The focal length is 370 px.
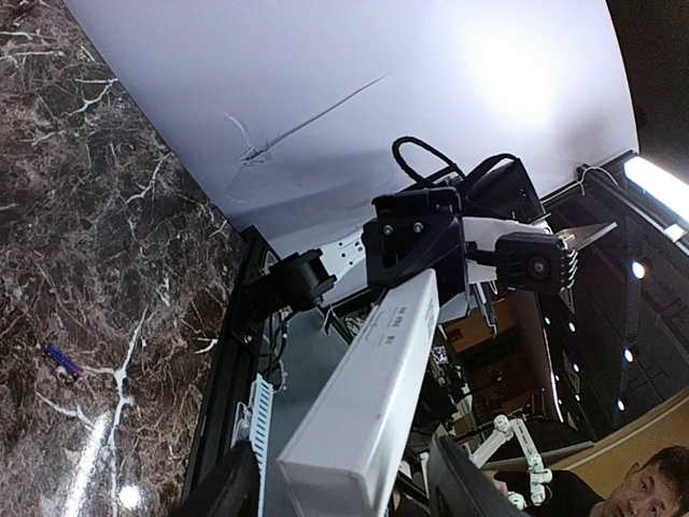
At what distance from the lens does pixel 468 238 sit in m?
0.27

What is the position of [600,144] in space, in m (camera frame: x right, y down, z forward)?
(0.629, -0.274, 0.693)

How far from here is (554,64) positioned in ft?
1.96

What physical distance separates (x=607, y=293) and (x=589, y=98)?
3.73 meters

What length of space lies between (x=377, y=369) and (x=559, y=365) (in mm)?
5303

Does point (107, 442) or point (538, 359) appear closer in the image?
point (107, 442)

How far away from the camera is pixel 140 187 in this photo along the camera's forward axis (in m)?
0.48

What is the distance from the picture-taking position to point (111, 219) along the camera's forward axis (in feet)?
1.32

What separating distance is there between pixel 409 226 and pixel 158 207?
0.42 m

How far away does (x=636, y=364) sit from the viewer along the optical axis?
2913mm

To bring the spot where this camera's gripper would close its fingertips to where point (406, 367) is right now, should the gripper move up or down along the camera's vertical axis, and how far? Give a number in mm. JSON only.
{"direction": "up", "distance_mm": 18}

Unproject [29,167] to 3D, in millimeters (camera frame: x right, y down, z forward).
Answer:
(-338, -102, 302)

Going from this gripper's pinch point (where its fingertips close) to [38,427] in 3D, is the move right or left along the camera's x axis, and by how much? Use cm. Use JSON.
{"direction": "left", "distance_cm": 24.5}

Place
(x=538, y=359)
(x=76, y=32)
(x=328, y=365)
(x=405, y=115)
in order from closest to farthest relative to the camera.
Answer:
1. (x=76, y=32)
2. (x=405, y=115)
3. (x=328, y=365)
4. (x=538, y=359)

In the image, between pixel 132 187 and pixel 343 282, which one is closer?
pixel 132 187

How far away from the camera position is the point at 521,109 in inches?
25.93

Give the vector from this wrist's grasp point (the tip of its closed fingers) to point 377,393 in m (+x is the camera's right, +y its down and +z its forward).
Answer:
(0.010, -0.014, 0.014)

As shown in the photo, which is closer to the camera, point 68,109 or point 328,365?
point 68,109

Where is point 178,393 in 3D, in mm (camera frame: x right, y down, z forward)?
(-182, 154, 382)

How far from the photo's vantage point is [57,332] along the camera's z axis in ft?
0.90

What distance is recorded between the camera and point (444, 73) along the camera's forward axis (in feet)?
2.05

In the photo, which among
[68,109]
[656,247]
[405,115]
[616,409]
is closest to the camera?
[68,109]

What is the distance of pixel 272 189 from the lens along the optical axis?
746 millimetres

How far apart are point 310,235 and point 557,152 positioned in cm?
59.7

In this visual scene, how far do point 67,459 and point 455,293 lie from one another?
1.110ft

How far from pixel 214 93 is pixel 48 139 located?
353 millimetres

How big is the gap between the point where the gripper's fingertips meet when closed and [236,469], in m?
0.03
